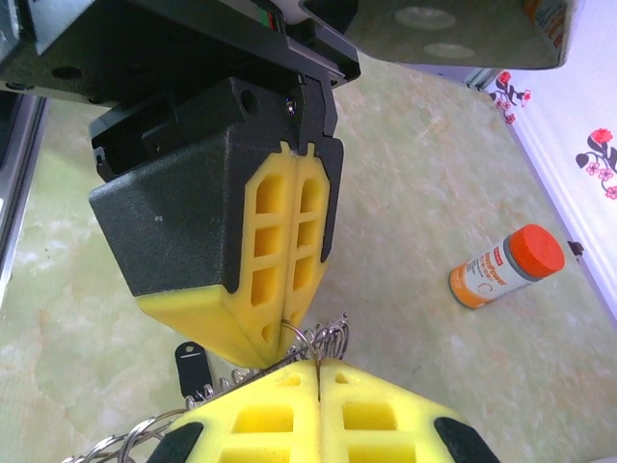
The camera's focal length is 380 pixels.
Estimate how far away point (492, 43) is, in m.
0.079
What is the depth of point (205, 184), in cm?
8.3
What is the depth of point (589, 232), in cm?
59.3
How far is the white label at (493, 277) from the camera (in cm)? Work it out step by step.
Real size ≈ 4.4 cm
Endpoints: (480, 256), (504, 293)
Apparent size = √((504 − 480)² + (293 − 256)²) = 44 px
Distance = focal length × real size ÷ apparent size = 380 × 4.4 ÷ 44 = 38.0 cm
